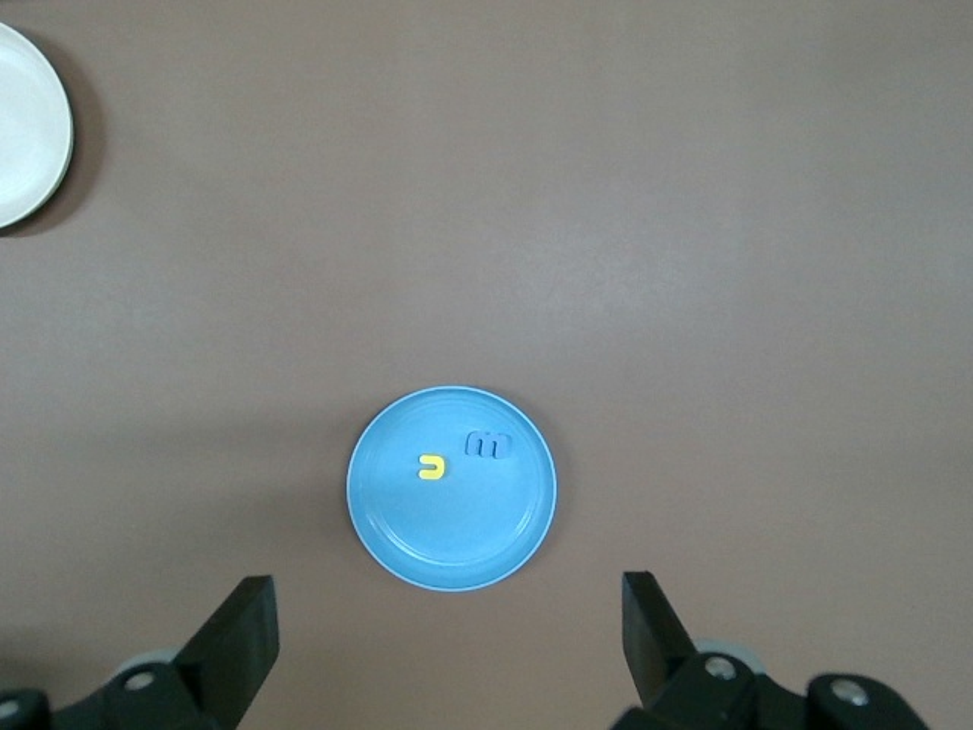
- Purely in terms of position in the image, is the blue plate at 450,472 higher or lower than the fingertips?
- The blue plate at 450,472 is higher in the image.
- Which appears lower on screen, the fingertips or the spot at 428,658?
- The spot at 428,658 is lower in the picture.
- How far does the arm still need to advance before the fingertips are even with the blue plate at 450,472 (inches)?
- 15.8 in more.
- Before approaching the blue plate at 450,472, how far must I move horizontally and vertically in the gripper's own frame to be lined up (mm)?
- You'd move 24 mm to the left and 89 mm down.
